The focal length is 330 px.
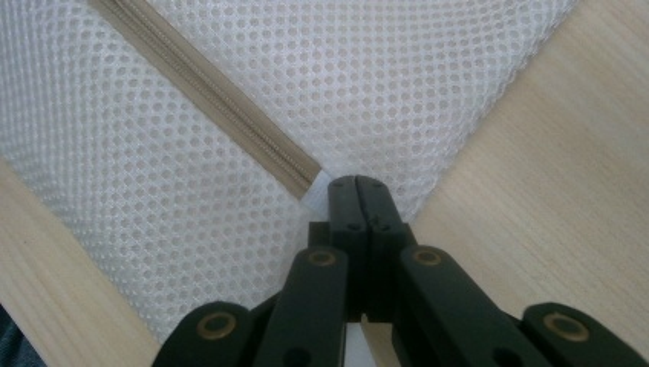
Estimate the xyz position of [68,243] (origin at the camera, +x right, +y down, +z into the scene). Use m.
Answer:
(-0.093, 0.022, 0.120)

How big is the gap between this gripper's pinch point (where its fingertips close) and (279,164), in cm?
2.7

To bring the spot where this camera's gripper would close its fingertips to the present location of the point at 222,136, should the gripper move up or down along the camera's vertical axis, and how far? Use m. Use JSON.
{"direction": "up", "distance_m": 0.023}

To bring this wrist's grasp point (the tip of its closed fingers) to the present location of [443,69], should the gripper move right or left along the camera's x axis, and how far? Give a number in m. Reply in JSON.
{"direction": "right", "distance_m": 0.026}

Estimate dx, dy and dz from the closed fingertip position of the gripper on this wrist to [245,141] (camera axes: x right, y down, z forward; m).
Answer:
(-0.036, -0.021, 0.002)

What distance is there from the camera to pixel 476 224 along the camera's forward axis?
4.28 inches

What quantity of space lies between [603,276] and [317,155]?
0.10 m

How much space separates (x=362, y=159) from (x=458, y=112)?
0.03m

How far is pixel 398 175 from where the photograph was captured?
10.8cm

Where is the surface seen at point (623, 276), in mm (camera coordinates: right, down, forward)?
(94, 29, 104)

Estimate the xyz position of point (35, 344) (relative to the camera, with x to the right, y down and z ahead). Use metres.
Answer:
(-0.102, 0.057, 0.118)

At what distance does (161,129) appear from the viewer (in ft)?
0.37

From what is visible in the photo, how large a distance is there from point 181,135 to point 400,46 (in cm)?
8.1

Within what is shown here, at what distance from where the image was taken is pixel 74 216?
0.12 meters

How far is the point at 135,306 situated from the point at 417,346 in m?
0.10

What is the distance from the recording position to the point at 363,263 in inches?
2.87

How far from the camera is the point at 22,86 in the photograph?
122mm

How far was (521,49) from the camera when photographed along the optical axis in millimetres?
109

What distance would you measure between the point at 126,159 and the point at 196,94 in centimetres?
3.3

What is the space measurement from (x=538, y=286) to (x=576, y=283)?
0.039 ft

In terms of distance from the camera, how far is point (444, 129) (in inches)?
3.73

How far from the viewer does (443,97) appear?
0.09 meters
